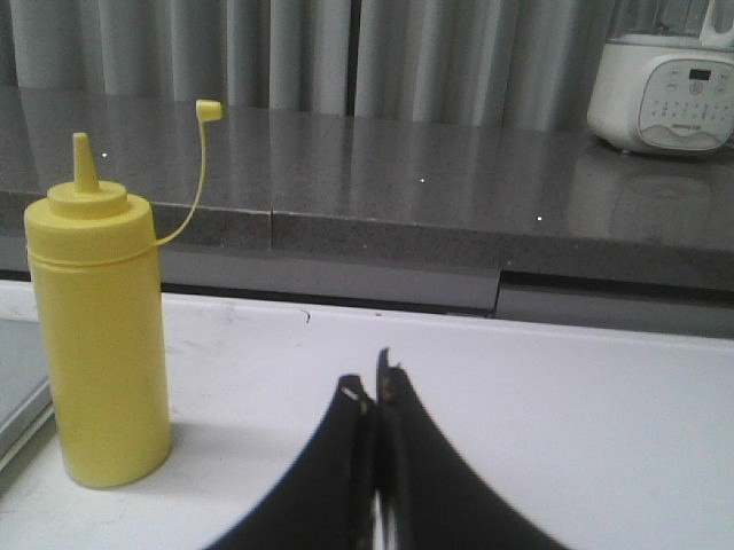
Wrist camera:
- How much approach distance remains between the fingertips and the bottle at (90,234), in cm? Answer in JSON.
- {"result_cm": 16.8}
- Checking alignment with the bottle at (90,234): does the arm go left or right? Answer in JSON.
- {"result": "left"}
